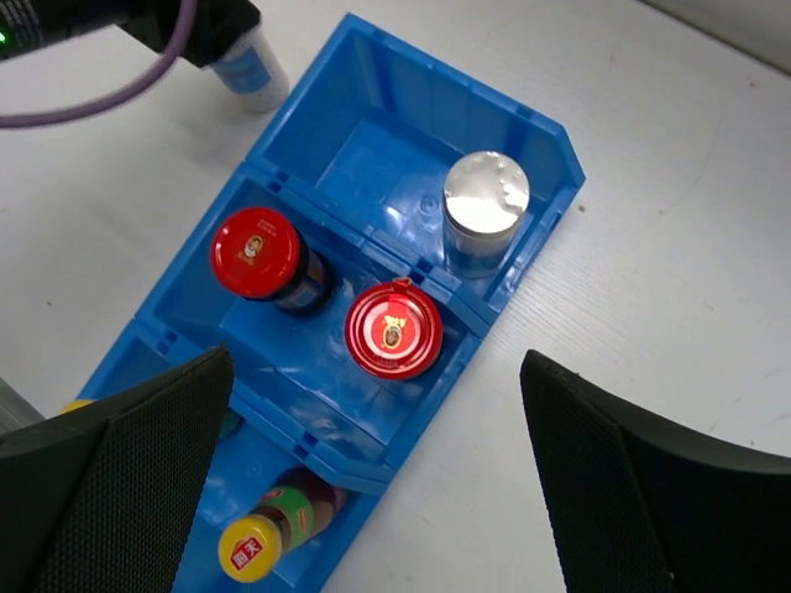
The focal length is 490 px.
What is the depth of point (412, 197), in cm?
48.1
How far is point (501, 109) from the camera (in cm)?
37.3
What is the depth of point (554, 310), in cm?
45.2
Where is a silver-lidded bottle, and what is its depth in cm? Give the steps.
Pixel: (487, 185)
Opposite edges: (444, 214), (524, 214)
Size in the image = 524 - 444 = 80 px
Actual size: about 5.2 cm
Distance from the camera = focal length * actual size / size in the image = 490 * 5.2 / 80 = 31.9 cm
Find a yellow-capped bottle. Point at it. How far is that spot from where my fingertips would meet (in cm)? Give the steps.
Where the fingertips would meet: at (375, 357), depth: about 14.9 cm
Yellow-capped bottle: at (300, 507), depth: about 31.2 cm
Forward = object depth - fingertip depth = 31.2 - 14.9 = 16.3 cm
Right of the fingertips: about -5.5 cm
Down from the fingertips: about 11.5 cm
Total distance = sqrt(forward^2 + right^2 + down^2) = sqrt(16.3^2 + (-5.5)^2 + 11.5^2) = 20.7 cm
